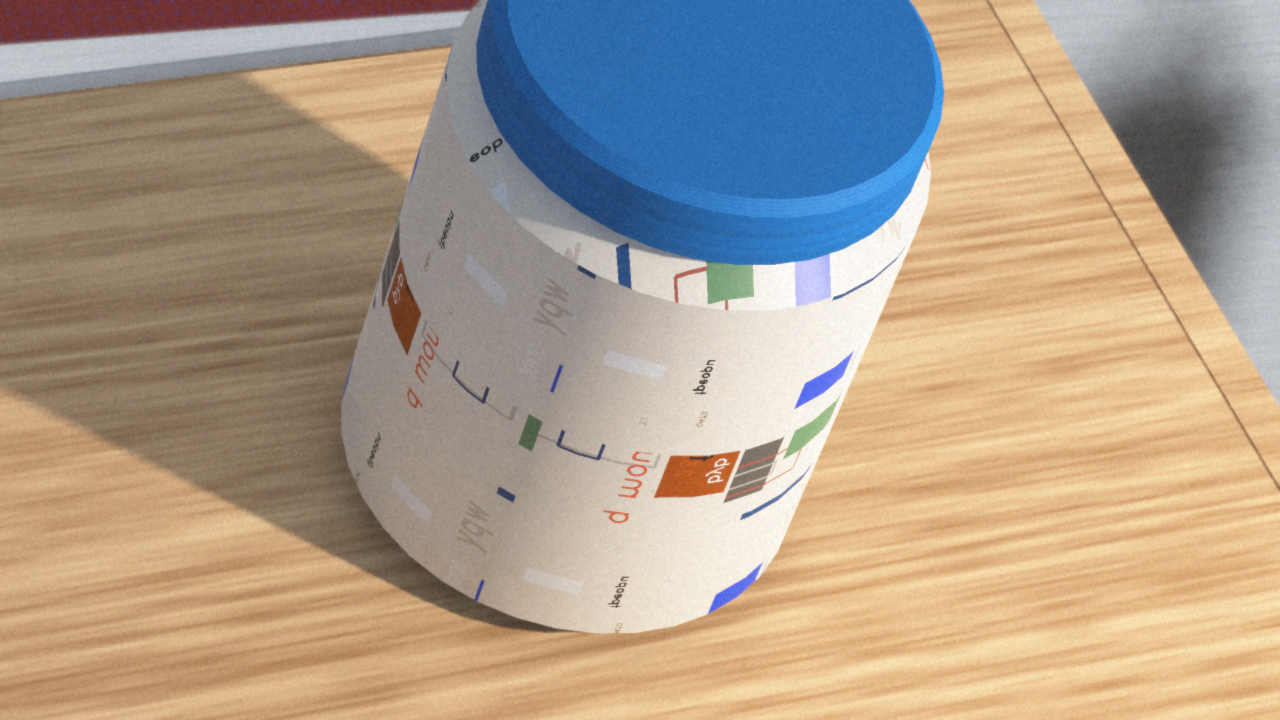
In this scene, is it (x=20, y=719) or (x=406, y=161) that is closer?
(x=20, y=719)

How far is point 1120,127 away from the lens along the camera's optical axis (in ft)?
5.311

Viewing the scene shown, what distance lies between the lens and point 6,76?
150.3cm

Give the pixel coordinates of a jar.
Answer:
[635,293]

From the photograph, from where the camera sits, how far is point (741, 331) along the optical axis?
2.455ft

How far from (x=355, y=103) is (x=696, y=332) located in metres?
0.152

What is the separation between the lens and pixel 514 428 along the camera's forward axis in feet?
2.529

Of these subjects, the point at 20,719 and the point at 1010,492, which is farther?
the point at 1010,492

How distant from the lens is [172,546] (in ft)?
2.624

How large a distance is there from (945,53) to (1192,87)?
0.724 metres

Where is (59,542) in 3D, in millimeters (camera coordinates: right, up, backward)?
(-96, -30, -794)

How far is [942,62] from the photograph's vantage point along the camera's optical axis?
0.928m

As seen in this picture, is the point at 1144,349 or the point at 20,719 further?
the point at 1144,349

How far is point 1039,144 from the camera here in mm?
919

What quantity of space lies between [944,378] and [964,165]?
56mm

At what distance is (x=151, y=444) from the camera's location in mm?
813

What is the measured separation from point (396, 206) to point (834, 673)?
0.122m

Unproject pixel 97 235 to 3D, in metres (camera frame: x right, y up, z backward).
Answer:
(-0.095, 0.022, -0.842)
